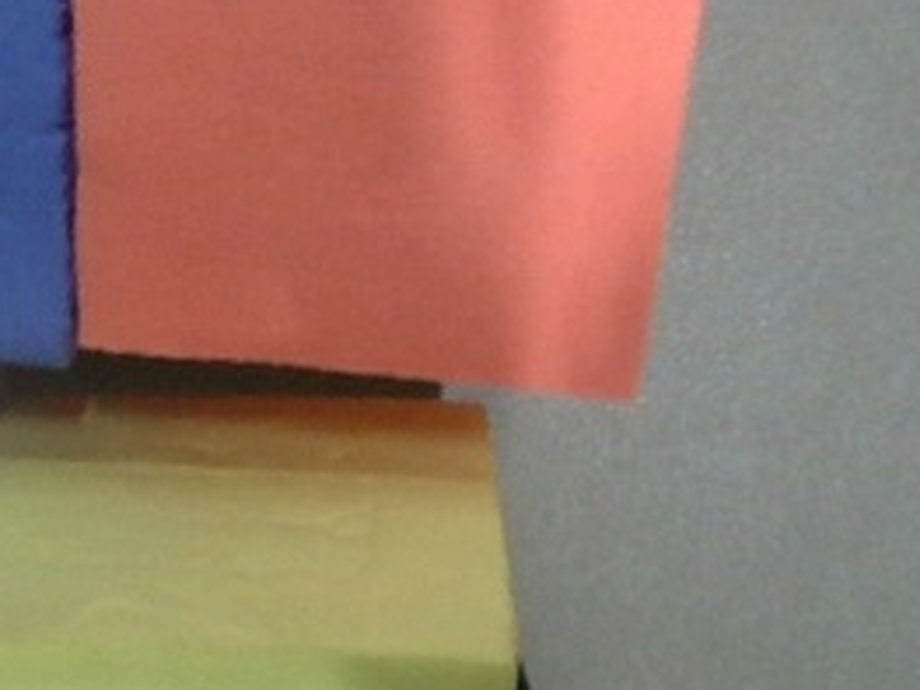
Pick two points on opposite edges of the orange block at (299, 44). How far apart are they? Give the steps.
Real size ≈ 5.8 cm
Opposite edges: (77, 24), (687, 80)
Size in the image = √((687 − 77)² + (80 − 24)²) = 613 px
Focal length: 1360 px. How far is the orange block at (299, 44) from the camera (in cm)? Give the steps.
Depth = focal length × real size ÷ size in the image = 1360 × 5.8 ÷ 613 = 12.9 cm
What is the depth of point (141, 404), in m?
0.178
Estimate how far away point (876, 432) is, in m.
0.200
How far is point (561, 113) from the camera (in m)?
0.128
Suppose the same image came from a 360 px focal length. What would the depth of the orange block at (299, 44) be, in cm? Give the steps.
Depth = focal length × real size ÷ size in the image = 360 × 5.8 ÷ 613 = 3.4 cm
